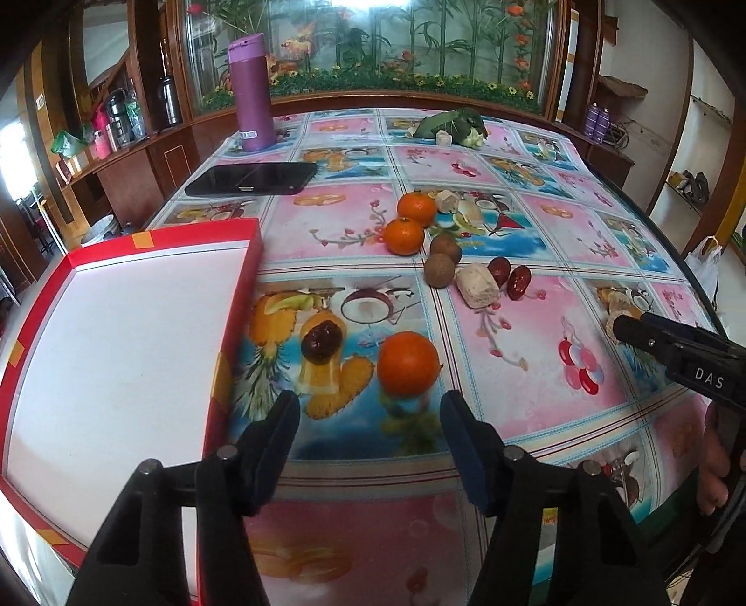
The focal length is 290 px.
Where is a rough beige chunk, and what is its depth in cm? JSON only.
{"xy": [478, 287], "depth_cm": 17.4}
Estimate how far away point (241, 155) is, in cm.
39.2
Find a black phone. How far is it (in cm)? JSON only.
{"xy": [260, 177], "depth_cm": 29.6}
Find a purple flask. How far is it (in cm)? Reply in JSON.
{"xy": [257, 125], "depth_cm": 37.0}
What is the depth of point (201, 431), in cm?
12.9
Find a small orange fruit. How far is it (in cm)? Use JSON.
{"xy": [408, 369], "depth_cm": 13.0}
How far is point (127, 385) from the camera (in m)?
0.136
